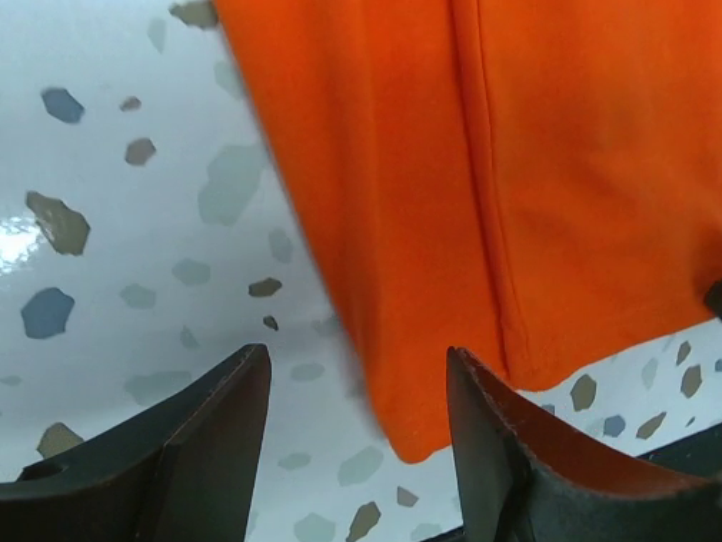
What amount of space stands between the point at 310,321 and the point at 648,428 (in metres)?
0.190

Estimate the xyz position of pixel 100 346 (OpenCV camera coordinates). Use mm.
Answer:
(-75, 22, 165)

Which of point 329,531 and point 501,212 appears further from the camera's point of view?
point 329,531

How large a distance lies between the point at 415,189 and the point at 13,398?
132mm

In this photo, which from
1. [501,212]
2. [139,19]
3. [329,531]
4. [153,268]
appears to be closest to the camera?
[139,19]

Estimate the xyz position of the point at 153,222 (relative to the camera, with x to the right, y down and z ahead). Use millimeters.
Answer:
(-58, -14, 159)

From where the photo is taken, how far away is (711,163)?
216 millimetres

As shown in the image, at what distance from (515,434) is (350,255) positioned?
0.100m

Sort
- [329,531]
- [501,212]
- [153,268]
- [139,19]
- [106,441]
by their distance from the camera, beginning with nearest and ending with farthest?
[106,441] < [139,19] < [153,268] < [501,212] < [329,531]

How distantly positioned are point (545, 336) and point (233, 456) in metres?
0.134

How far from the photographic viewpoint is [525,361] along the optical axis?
0.205m

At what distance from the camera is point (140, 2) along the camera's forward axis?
0.459 ft

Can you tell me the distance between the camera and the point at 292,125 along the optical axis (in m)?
0.158

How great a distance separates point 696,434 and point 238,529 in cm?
26.6

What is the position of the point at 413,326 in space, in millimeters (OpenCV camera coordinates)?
(18, 19, 193)

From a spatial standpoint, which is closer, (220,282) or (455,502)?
(220,282)

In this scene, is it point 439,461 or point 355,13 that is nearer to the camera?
point 355,13

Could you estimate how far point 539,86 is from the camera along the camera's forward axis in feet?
0.587

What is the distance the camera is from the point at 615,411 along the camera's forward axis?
0.256 meters

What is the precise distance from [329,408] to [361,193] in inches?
3.12

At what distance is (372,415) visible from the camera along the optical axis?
207 mm

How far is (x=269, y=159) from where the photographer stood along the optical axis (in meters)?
0.164

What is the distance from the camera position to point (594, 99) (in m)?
0.187
